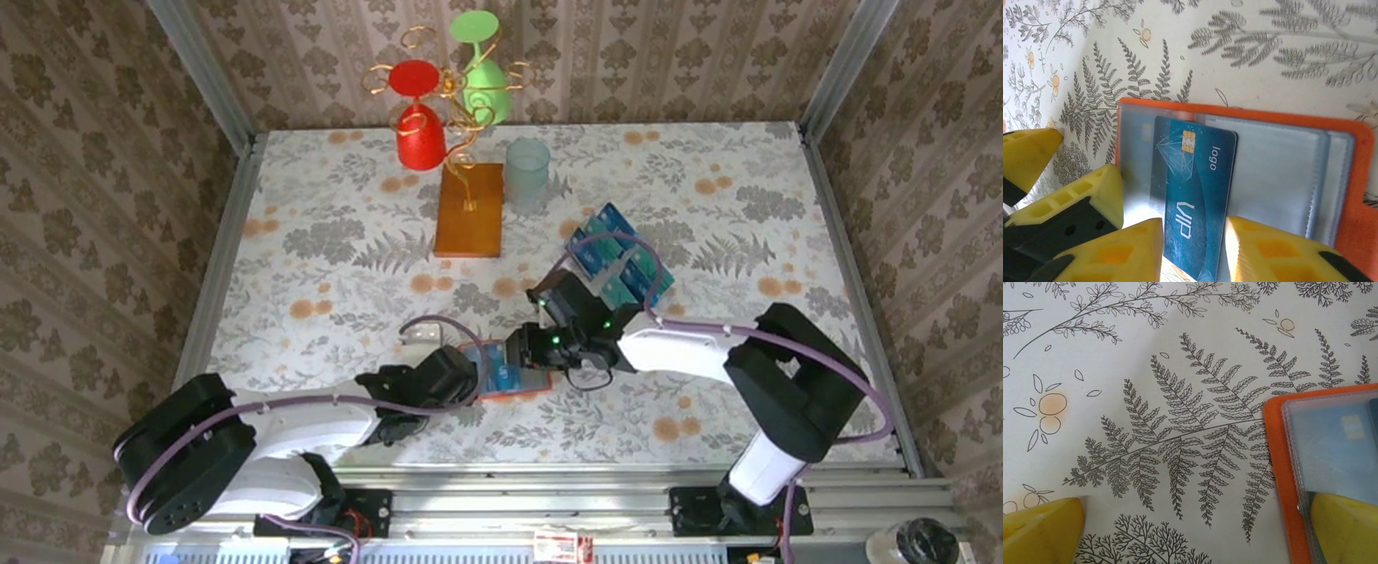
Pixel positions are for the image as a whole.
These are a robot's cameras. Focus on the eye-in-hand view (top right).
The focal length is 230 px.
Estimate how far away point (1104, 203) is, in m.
0.13
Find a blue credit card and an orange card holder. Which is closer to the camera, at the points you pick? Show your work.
Blue credit card: pixel (1193, 194), depth ≈ 12.6 cm
Orange card holder: pixel (1360, 175), depth ≈ 8.8 cm
Comparison: 8.8 < 12.6
Closer to the camera: orange card holder
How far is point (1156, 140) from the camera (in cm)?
14.0
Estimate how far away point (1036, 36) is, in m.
0.23
